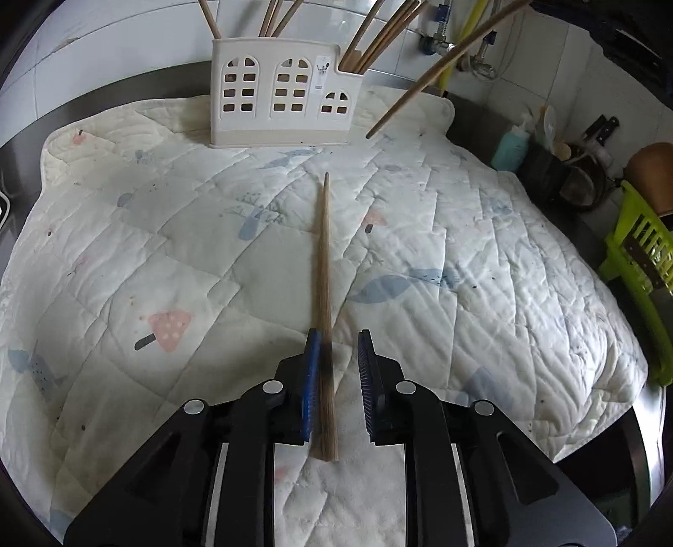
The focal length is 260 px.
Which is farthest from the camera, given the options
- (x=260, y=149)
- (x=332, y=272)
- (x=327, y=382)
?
(x=260, y=149)

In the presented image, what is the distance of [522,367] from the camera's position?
0.140m

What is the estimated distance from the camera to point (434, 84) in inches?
16.66

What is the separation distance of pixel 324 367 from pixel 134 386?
0.102m

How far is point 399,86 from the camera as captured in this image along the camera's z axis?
0.380 m

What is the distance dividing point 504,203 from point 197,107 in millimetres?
455

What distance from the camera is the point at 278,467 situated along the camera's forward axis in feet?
0.287

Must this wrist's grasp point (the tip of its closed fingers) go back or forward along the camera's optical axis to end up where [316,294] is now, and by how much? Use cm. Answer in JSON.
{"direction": "forward", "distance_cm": 2.4}

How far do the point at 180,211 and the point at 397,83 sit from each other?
426mm

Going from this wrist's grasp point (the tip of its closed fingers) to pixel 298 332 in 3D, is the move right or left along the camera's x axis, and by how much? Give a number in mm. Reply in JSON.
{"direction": "left", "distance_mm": 21}

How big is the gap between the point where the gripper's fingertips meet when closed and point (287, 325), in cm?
2.9

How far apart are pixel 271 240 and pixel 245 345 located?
0.080 m

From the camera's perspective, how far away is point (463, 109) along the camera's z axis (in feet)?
1.553

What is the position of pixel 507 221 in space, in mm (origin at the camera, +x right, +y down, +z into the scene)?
(216, -65, 279)

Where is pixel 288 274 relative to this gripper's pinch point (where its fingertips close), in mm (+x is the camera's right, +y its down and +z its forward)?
(-31, -33, 29)

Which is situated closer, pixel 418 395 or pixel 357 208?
pixel 418 395

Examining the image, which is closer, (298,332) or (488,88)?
(298,332)

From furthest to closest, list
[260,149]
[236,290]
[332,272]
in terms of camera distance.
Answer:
[260,149] > [332,272] > [236,290]

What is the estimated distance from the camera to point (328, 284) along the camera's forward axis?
16.0 centimetres

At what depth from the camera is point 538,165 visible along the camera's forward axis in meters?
0.395

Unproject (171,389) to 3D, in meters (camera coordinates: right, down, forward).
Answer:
(-0.081, 0.057, 0.097)

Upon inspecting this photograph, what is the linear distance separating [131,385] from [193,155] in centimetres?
26.2

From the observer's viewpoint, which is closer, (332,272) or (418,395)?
(418,395)

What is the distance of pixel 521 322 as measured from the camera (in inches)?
6.68

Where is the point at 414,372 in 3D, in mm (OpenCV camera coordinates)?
(42, 55, 131)

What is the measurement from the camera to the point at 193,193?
0.657 ft

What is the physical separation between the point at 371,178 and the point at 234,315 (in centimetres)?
20.8
